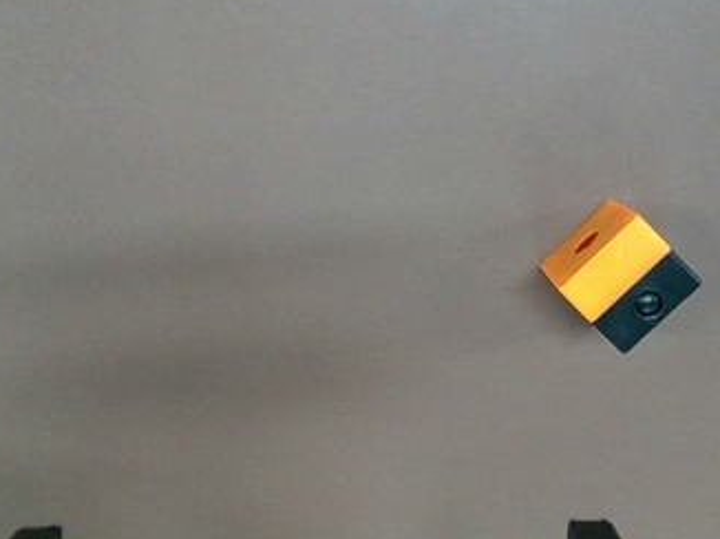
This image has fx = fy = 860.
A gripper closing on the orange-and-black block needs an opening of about nine centimetres.
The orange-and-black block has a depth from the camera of fifty-six centimetres.
